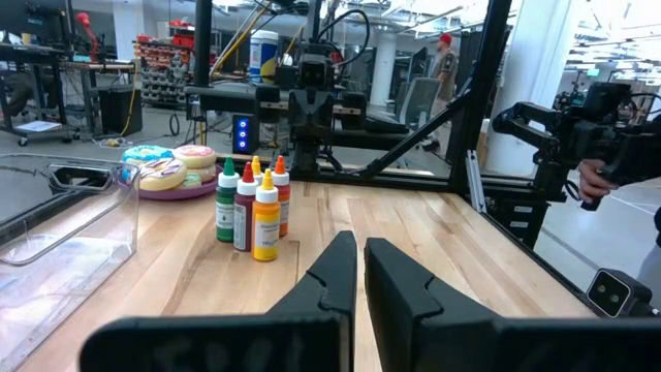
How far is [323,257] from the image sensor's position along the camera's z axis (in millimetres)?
84

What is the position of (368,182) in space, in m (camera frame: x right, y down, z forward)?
(0.082, -0.016, 0.789)

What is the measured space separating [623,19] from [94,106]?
568.6 centimetres

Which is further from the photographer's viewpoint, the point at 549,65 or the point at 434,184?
the point at 549,65

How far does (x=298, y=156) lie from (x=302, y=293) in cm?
70.2

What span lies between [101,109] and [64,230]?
395.7 cm

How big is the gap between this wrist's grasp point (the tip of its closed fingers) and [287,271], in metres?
0.335

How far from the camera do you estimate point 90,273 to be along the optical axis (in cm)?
36.0

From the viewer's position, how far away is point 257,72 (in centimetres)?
130.3

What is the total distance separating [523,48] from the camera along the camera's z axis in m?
3.473

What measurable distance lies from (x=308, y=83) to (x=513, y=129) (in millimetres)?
610

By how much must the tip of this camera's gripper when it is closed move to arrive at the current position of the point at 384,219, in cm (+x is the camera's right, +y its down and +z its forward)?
(8.4, 3.7, 50.4)

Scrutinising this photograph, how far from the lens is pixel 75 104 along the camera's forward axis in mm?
3681

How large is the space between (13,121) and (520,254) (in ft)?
16.148

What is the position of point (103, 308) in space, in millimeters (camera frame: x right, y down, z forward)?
(-226, 118, 326)

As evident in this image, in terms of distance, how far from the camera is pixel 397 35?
13.719 ft

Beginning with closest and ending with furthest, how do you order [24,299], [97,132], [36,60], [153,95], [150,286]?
[24,299] < [150,286] < [36,60] < [97,132] < [153,95]

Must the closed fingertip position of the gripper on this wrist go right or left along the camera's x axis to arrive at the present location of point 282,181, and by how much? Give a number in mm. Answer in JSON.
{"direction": "left", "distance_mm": 77}

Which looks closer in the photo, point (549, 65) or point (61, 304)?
point (61, 304)

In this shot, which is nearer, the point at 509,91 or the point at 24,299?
the point at 24,299

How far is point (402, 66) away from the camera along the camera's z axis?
423.5 centimetres

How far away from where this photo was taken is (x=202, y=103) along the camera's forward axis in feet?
3.364

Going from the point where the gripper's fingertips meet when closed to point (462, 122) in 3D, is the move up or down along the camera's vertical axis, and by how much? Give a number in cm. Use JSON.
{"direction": "up", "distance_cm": 17.5}

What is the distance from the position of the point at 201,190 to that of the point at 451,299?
0.605 m

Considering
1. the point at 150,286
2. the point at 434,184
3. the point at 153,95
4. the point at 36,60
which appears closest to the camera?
the point at 150,286

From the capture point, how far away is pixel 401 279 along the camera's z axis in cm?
7.4

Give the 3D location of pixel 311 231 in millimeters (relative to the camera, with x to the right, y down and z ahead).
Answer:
(-35, 69, 537)
